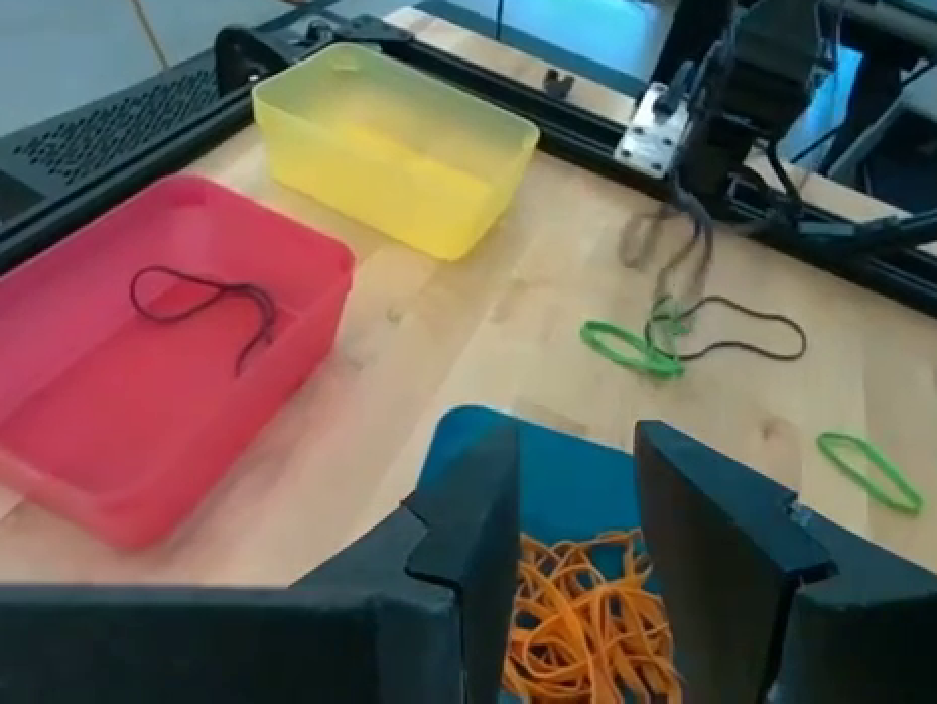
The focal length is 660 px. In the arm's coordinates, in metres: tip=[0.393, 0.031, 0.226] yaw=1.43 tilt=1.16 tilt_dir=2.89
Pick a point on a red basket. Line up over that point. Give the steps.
Red basket: pixel (89, 400)
Spot straight below the gripper: below the image
Offset right in the image ~ -0.187 m
Offset up in the image ~ 0.161 m
Image right, in the arm's axes = (cos(yaw), sin(yaw)) = (cos(1.43), sin(1.43)) = (0.140, 0.990)
Image up, in the arm's axes = (-sin(yaw), cos(yaw)) = (-0.990, 0.140)
Move = offset right * image right + offset up * image up = -0.187 * (0.140, 0.990) + 0.161 * (-0.990, 0.140) = (-0.186, -0.163) m
Target = tip + move = (0.393, 0.031) + (-0.186, -0.163) = (0.207, -0.132) m
Length of the move = sqrt((-0.186)**2 + (-0.163)**2) = 0.247 m
Already lined up (within 0.02 m)? 0.247 >= 0.02, so no
